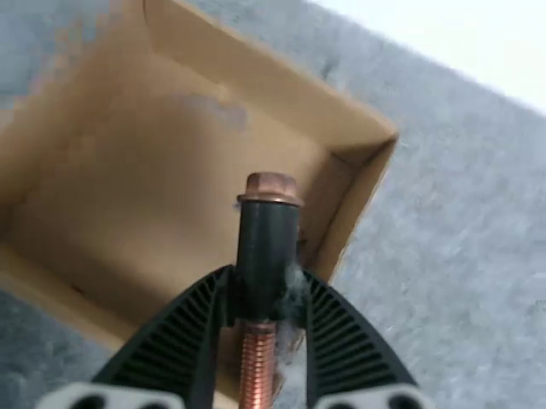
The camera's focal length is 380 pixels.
Next, the distance between the cardboard box at pixel (257, 95) and the point at (56, 376).
1: 90.8 cm
2: 53.3 cm
3: 18.4 cm
4: 31.3 cm
3
Are the camera and the cardboard box at pixel (257, 95) separated by more than 10 cm?
1: Yes
2: No
1
Estimate the distance between the camera and the point at (453, 52).
1: 27.3 cm
2: 14.2 cm
3: 7.4 cm
4: 52.4 cm
1
Depth estimate for the point at (291, 316), please.
1: 18.2 cm
2: 7.1 cm
3: 29.2 cm
4: 11.3 cm
4
Estimate depth: the point at (37, 189).
1: 21.0 cm
2: 43.0 cm
1
The point at (56, 376) or the point at (436, 273), which one's closer?
1: the point at (436, 273)
2: the point at (56, 376)
2
Could you work out the distance between the point at (291, 316) and the point at (37, 189)?
1: 9.9 cm
2: 17.2 cm
3: 5.7 cm
4: 3.3 cm
2
At what distance from the camera does the point at (414, 14) appear?
1: 25.9 cm
2: 3.5 cm
3: 6.8 cm
4: 13.3 cm
1
